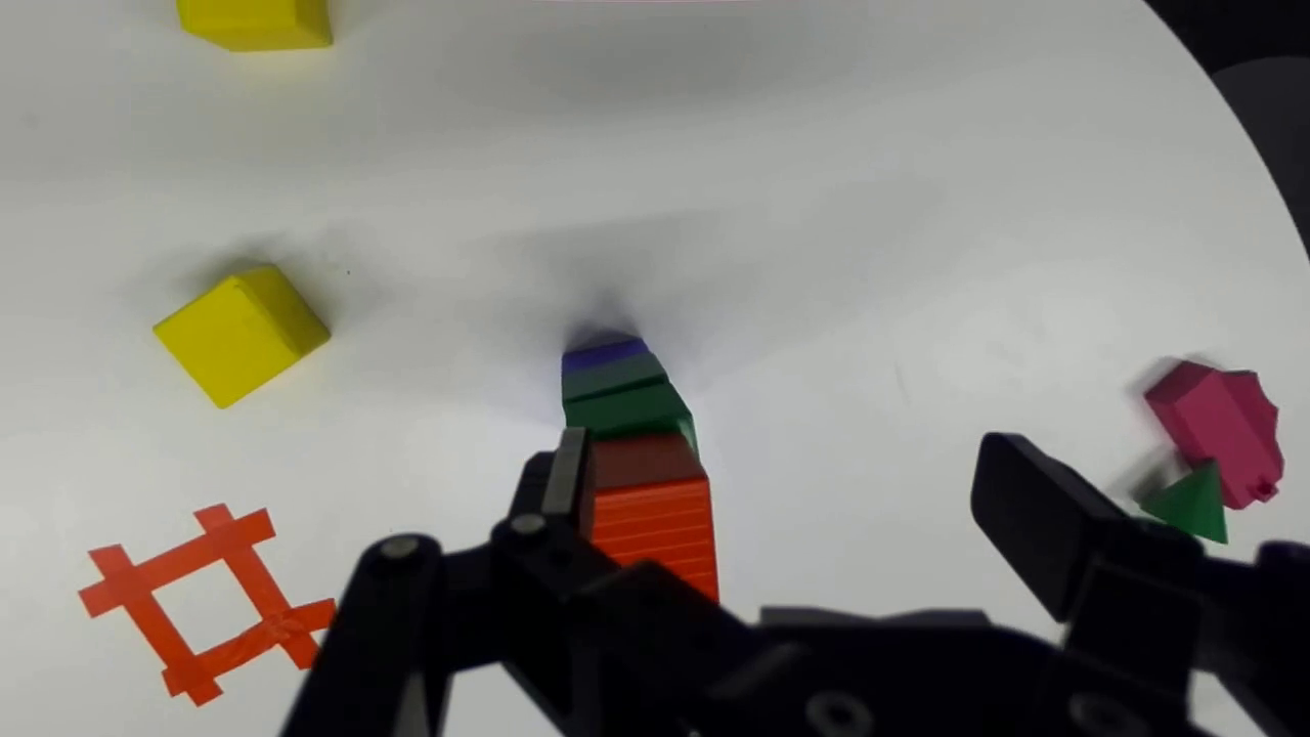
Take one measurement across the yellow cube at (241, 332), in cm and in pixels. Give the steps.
Actual span: about 4.9 cm
Opposite edges: (212, 288), (271, 377)
Span in pixels = sqrt((271 - 212)^2 + (377 - 288)^2) = 107 px
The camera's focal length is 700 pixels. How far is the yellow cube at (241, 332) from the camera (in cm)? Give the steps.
Depth = focal length * actual span / span in pixels = 700 * 4.9 / 107 = 32.1 cm
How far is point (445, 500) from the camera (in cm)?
42.2
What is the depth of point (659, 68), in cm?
38.3
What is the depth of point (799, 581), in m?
0.465
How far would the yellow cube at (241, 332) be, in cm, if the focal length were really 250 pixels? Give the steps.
Depth = focal length * actual span / span in pixels = 250 * 4.9 / 107 = 11.4 cm
